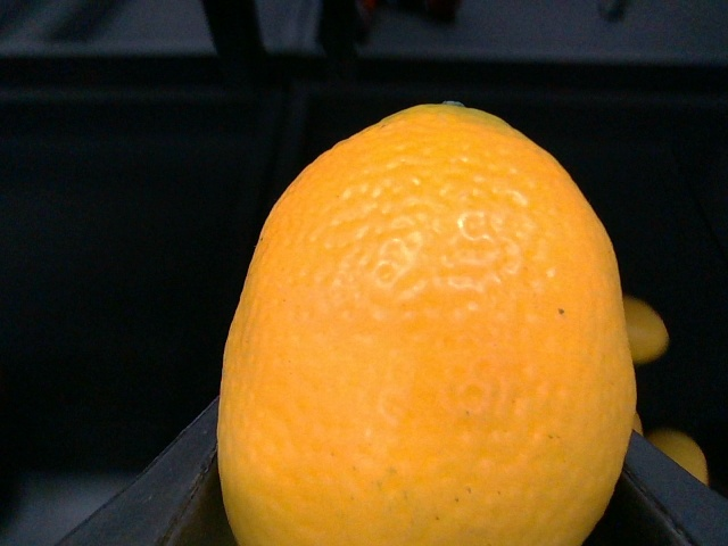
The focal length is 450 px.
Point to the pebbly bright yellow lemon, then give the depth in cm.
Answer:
[427,330], 5.8 cm

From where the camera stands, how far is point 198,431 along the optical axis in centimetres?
7.6

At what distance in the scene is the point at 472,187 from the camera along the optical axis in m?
0.062

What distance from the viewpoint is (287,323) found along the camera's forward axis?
0.062 metres

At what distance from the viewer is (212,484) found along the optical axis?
6.9cm

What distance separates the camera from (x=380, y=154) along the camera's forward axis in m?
0.067

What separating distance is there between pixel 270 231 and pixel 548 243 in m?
0.042

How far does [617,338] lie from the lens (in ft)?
0.216

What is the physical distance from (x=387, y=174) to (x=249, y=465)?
0.146ft

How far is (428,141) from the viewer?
67 mm

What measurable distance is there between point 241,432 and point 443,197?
0.141ft

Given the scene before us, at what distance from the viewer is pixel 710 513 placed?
62mm

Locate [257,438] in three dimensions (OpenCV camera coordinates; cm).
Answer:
(-1.4, 2.2, 6.1)

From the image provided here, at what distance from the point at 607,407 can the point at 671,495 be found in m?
0.017

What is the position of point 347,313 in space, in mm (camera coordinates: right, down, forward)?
(-2, 5, 59)
